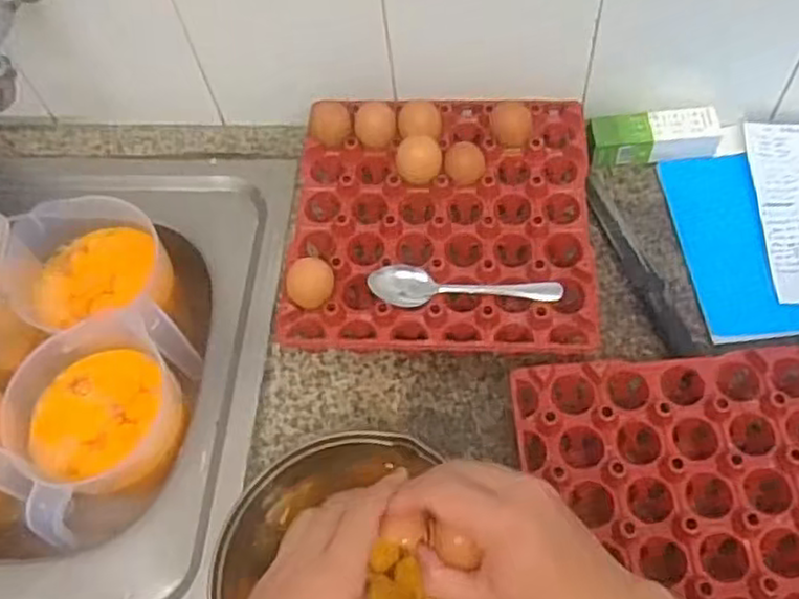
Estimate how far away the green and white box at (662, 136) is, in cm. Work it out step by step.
Endpoints: (588, 143), (722, 129)
Physical span ≈ 14.0 cm
Span in the image = √((722 - 588)² + (143 - 129)²) = 135 px
Focal length ≈ 750 px
Distance from the camera = focal length · physical span / span in the image = 750 · 14.0 / 135 = 77.8 cm
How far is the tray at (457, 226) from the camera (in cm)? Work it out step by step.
Endpoints: (283, 264), (595, 262)
Physical span ≈ 30.8 cm
Span in the image = √((595 - 283)² + (264 - 262)²) = 312 px
Distance from the camera = focal length · physical span / span in the image = 750 · 30.8 / 312 = 74.0 cm
